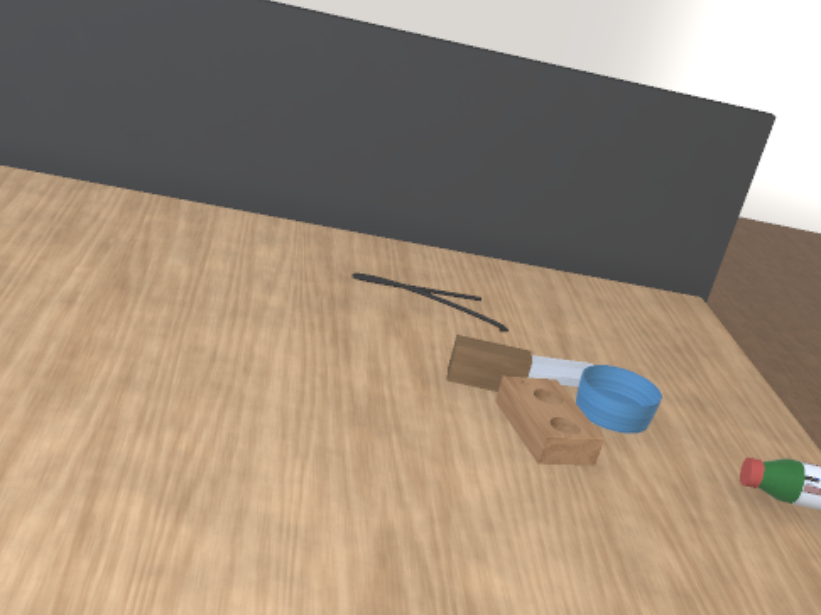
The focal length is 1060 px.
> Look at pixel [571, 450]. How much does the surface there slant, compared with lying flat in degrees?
90 degrees.
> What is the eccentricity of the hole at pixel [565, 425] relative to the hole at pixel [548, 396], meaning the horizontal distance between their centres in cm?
6 cm.
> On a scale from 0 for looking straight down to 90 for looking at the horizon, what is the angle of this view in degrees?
67 degrees.
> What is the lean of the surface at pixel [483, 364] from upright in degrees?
0 degrees.
